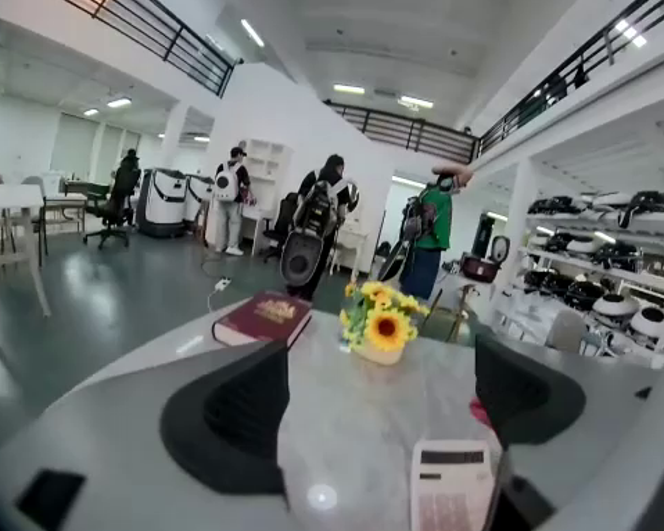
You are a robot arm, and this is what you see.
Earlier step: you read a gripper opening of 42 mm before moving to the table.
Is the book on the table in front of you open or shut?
Shut
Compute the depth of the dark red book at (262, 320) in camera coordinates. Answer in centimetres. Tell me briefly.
The distance between the lens and the dark red book at (262, 320) is 48.8 centimetres.
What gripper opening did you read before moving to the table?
42 mm
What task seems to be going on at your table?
You seem to be about to handle items on the tabletop, but it isn't clear which one or why.
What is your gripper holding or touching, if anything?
The gripper doesn't appear to be holding anything, as its dark fingers are apart.
